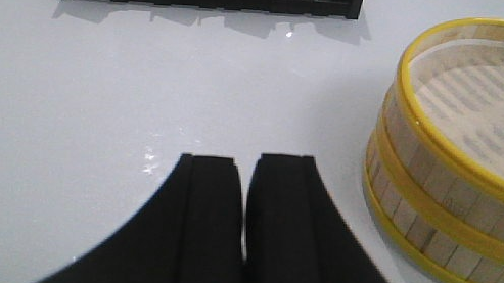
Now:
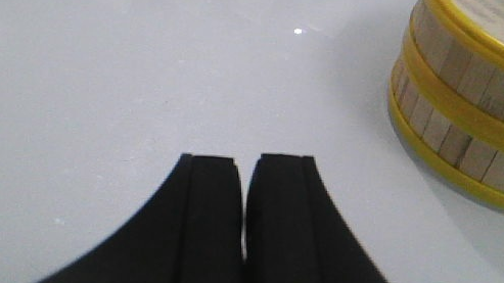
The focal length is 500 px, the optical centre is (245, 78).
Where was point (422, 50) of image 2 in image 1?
[393, 141]
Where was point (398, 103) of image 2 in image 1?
[370, 182]
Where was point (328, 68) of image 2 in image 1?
[307, 137]
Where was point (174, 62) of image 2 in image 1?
[159, 129]
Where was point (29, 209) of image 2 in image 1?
out of view
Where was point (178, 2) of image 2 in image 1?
[165, 61]
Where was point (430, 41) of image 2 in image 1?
[400, 136]
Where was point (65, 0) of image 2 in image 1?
[55, 58]
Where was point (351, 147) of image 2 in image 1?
hidden
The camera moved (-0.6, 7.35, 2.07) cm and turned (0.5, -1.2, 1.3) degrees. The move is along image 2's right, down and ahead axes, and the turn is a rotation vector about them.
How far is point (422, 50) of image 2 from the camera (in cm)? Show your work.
In image 1: (393, 141)
Lens distortion: small
Corrected for the turn = (393, 141) rotated by (-0.5, 1.2, -1.3) degrees = (406, 142)
Parallax in y = 142 - 50 = 92 px
Pixels from centre = 142 - 78 = 64 px
Depth = (focal length * move down - pixels from centre * move ahead) / parallax = (500 * 7.35 - 64 * 2.07) / 92 = (3675 - 132.48) / 92 = 3542.52 / 92 = 38.5 cm
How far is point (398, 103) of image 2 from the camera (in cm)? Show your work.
In image 1: (370, 182)
Lens distortion: small
Corrected for the turn = (370, 182) rotated by (-0.5, 1.2, -1.3) degrees = (384, 184)
Parallax in y = 184 - 103 = 81 px
Pixels from centre = 184 - 78 = 106 px
Depth = (focal length * move down - pixels from centre * move ahead) / parallax = (500 * 7.35 - 106 * 2.07) / 81 = (3675 - 219.42) / 81 = 3455.58 / 81 = 42.7 cm
